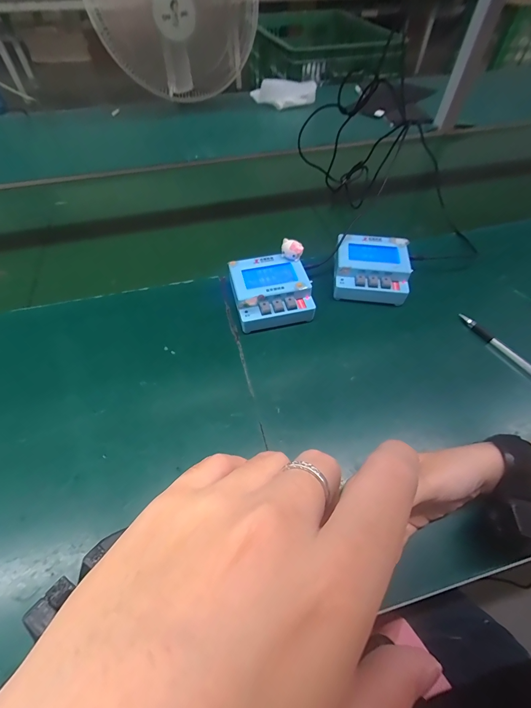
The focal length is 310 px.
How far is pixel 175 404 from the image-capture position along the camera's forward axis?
36.8cm

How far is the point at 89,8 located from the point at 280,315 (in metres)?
0.943

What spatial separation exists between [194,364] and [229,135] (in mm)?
935

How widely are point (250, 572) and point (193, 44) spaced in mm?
1186

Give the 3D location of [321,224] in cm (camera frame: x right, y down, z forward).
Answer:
(11.5, -26.3, 63.6)

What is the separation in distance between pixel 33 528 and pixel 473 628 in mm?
483

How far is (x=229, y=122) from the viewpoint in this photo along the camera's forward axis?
38.50 inches

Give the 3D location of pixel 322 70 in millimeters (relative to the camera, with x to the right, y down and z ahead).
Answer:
(209, -1043, 1148)

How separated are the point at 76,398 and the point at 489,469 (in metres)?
0.432

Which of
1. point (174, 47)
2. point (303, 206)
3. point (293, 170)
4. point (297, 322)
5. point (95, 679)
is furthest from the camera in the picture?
point (174, 47)

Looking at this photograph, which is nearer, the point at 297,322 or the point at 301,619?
the point at 301,619

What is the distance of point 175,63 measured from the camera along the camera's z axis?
872 millimetres

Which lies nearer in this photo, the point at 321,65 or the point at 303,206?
the point at 303,206

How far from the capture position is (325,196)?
0.610 metres

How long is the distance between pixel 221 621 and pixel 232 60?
3.834 ft

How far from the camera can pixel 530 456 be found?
0.280 metres

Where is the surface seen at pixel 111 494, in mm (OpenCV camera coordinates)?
(-157, 143, 316)

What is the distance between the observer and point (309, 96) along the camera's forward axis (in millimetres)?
878

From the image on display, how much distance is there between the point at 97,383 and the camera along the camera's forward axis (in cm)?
38.0

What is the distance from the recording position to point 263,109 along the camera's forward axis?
0.934 meters

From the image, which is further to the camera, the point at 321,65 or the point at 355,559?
the point at 321,65

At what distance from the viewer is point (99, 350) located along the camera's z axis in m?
0.403

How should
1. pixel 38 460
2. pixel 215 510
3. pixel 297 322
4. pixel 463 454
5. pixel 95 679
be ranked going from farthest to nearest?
pixel 297 322
pixel 38 460
pixel 463 454
pixel 215 510
pixel 95 679
